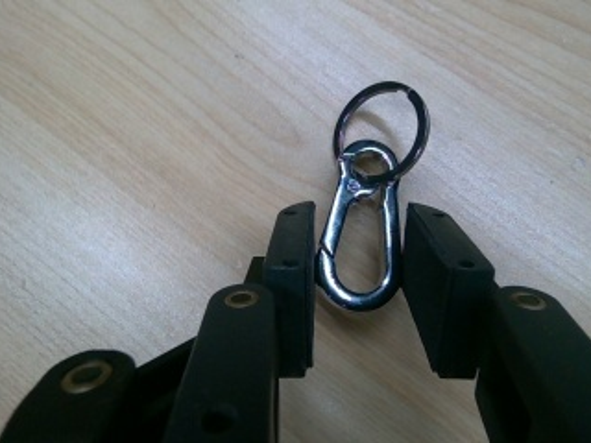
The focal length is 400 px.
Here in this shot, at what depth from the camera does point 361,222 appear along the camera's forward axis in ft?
0.37

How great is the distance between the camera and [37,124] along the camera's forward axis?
0.13m

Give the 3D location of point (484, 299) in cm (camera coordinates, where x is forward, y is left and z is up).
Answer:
(7.0, -3.4, -1.4)

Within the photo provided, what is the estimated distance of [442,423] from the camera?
10.8 cm

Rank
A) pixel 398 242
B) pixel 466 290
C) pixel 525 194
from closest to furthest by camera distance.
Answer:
pixel 466 290
pixel 398 242
pixel 525 194

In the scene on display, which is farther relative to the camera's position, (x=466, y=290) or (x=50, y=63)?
(x=50, y=63)

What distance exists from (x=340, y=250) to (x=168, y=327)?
2.11 inches

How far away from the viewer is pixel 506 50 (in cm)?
12.3

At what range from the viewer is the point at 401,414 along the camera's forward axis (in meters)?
0.11

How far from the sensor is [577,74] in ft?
0.40

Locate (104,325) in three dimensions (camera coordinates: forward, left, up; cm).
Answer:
(11.9, 5.4, -3.0)

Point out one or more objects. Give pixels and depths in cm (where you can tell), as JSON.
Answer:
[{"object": "key ring", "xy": [379, 124]}, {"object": "silver carabiner clip", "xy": [357, 242], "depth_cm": 11.1}]

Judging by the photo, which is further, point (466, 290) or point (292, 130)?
point (292, 130)

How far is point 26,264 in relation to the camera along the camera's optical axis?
0.404ft

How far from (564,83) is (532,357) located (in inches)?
4.15

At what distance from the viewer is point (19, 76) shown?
13.3cm

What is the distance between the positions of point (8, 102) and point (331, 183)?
10.5 centimetres

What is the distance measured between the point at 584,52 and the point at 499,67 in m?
0.03
